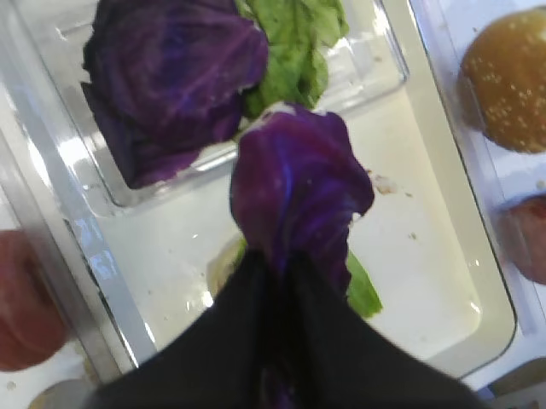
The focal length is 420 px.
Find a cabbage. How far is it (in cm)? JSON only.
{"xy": [169, 64], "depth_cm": 22.7}
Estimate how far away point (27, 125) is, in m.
0.258
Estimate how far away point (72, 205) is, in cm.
26.6
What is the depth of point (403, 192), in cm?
31.0
